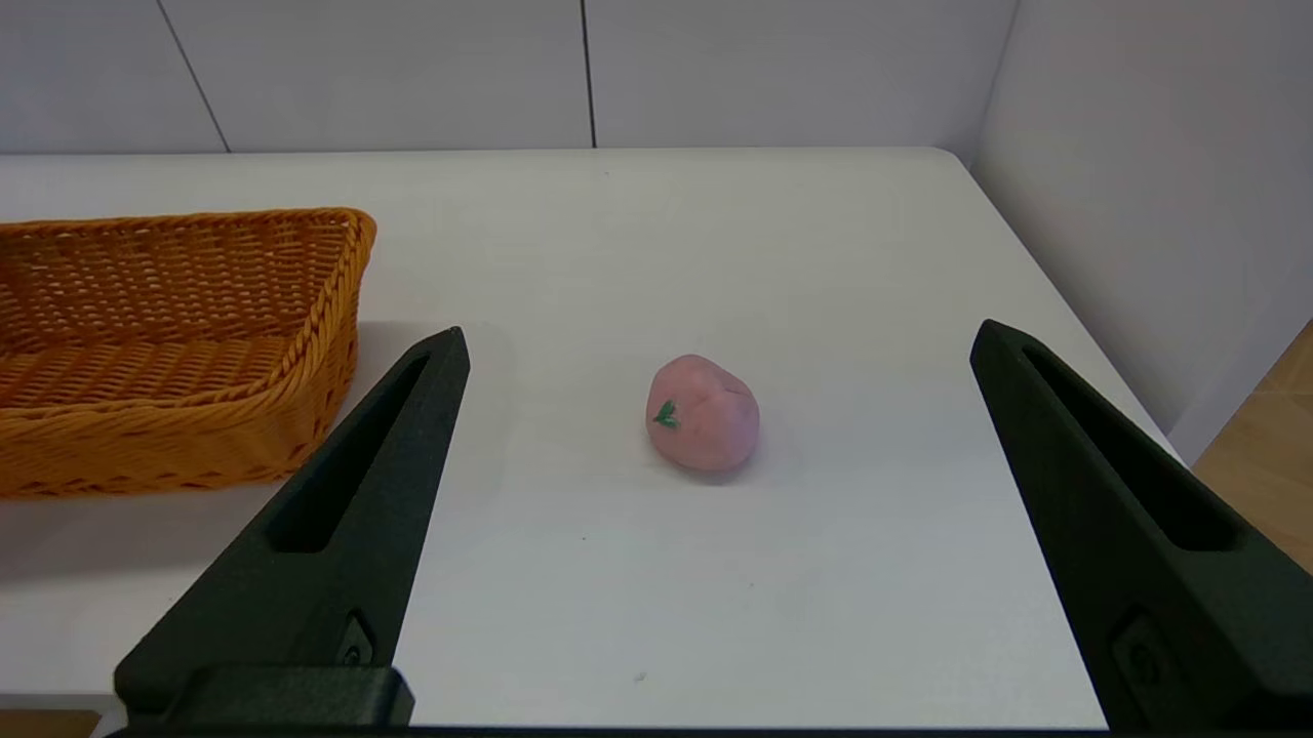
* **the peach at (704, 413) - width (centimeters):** 6
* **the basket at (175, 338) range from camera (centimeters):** 42
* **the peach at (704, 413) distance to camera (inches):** 12
